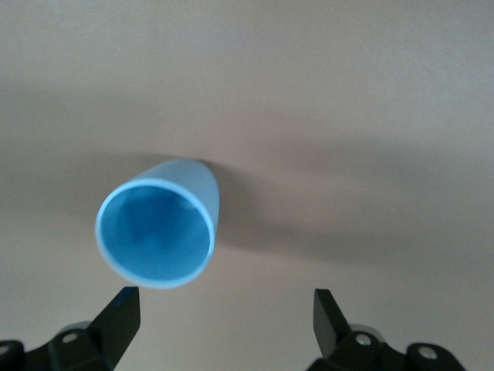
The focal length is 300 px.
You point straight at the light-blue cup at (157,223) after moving 70 mm to the left and 15 mm up.
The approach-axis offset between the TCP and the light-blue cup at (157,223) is 106 mm.
